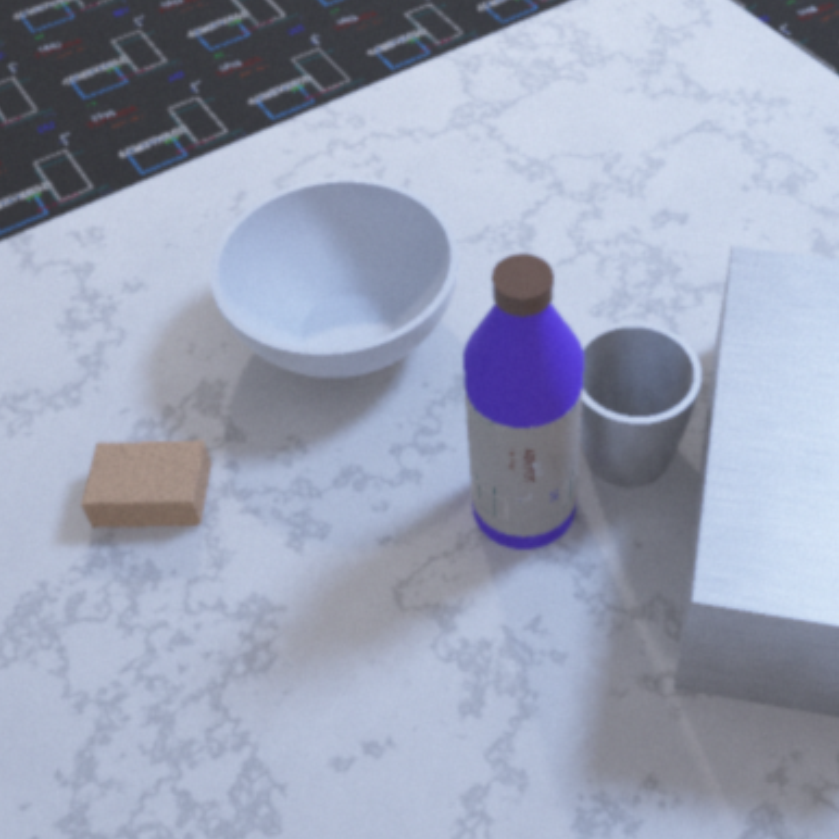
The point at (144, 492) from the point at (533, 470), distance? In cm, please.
23.3 cm
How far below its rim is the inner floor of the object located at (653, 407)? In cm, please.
7.7 cm
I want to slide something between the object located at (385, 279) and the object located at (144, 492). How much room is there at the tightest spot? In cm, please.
6.1 cm
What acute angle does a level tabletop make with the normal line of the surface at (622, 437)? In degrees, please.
5°
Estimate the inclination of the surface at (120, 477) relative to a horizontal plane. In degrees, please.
0°
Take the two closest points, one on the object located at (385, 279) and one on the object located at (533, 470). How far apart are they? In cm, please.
7.4 cm
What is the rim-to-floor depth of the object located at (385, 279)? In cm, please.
6.5 cm
